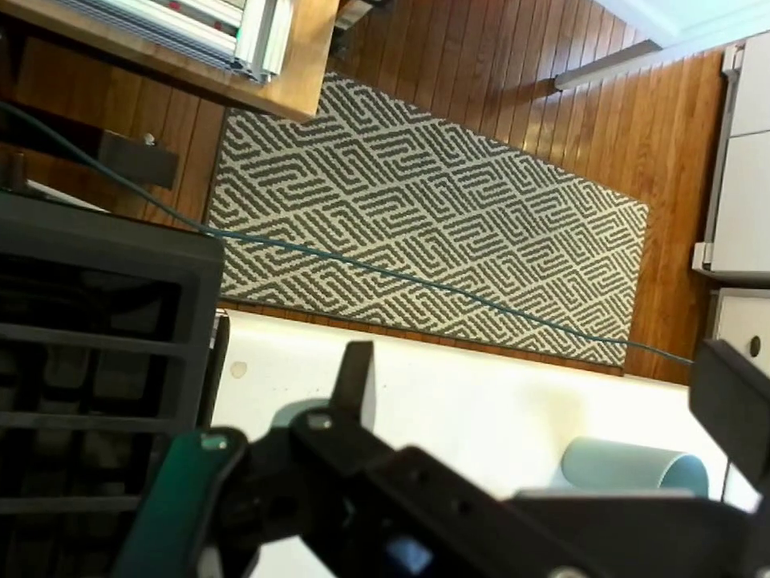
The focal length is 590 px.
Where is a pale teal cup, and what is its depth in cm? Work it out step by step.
Location: (620, 466)
Opposite edges: (560, 464), (706, 470)
Apparent span = √((706 - 560)² + (470 - 464)²) = 146 px
Real span ≈ 14.1 cm
Depth = focal length · real span / apparent span = 590 · 14.1 / 146 = 57.0 cm
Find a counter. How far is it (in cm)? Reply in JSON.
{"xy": [468, 418], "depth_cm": 56.3}
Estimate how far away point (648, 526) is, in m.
0.09
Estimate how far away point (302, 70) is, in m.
0.53
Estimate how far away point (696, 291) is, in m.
2.58
